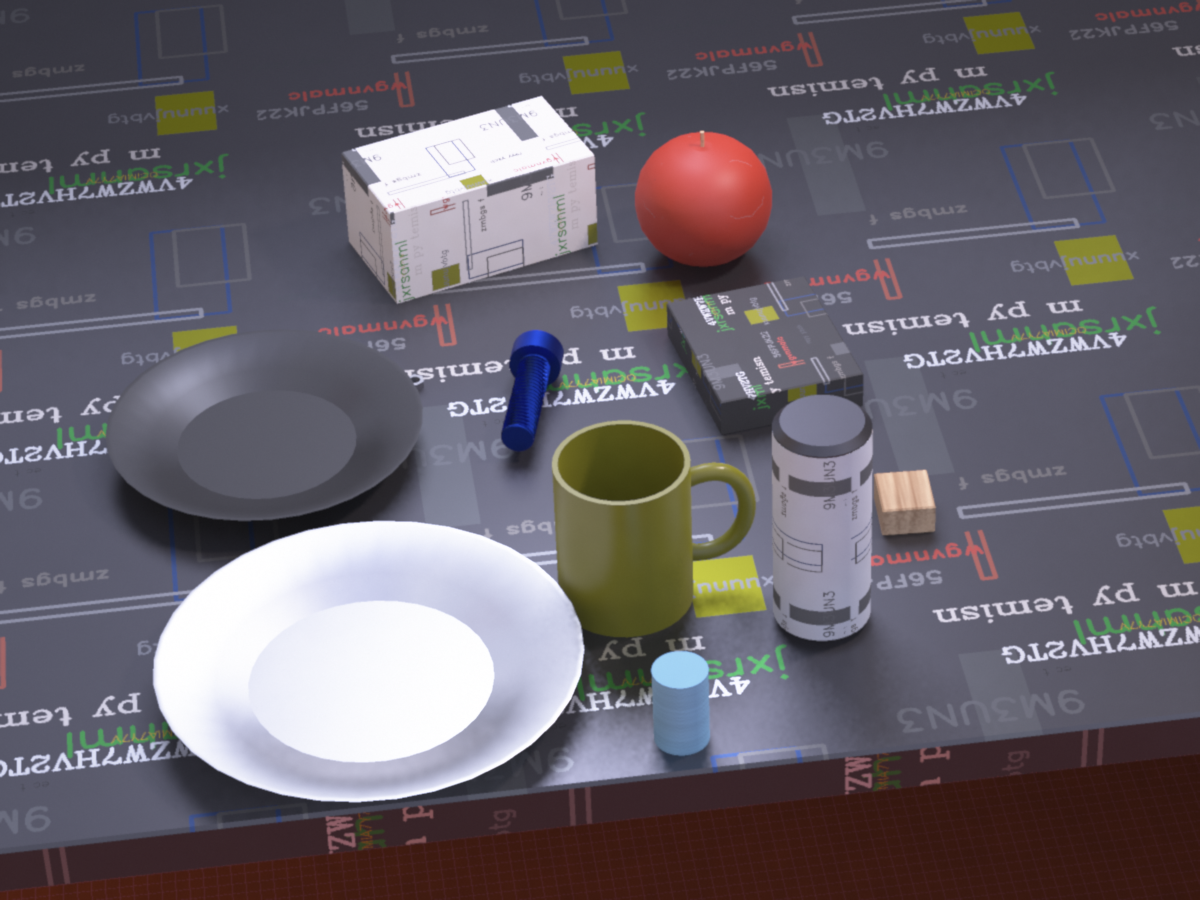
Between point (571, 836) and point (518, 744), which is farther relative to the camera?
point (571, 836)

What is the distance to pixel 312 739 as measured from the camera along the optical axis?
79.56 inches

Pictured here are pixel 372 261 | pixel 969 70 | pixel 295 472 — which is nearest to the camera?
pixel 295 472

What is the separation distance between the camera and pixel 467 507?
85.85 inches

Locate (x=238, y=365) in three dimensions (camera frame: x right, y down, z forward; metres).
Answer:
(-0.215, -0.050, 2.277)

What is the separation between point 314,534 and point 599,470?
16.5cm

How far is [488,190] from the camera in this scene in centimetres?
232.5

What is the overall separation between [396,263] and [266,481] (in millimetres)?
194

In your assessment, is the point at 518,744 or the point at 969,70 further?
the point at 969,70

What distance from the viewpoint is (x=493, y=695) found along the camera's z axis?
2.04 m

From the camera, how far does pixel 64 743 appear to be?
2031 millimetres

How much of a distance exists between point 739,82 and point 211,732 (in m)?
0.72

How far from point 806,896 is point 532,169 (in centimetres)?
86.4

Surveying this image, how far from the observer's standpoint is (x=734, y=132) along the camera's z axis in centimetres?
248.5

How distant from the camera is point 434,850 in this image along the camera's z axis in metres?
3.05

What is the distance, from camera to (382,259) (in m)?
2.34

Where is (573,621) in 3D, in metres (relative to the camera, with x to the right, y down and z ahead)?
(-0.014, 0.092, 2.064)
